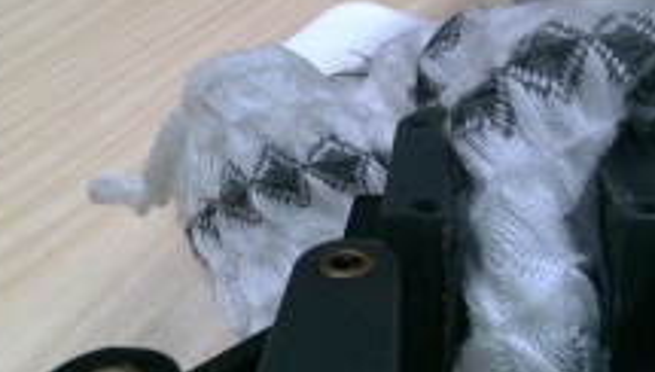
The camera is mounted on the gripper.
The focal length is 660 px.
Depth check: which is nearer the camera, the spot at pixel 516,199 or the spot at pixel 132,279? The spot at pixel 516,199
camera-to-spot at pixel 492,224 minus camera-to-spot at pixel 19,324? Approx. -117 millimeters
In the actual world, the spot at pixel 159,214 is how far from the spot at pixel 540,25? Approx. 161 millimeters
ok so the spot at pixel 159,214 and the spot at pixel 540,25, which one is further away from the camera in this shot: The spot at pixel 159,214
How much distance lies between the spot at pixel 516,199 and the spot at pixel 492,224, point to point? Approx. 4 millimeters
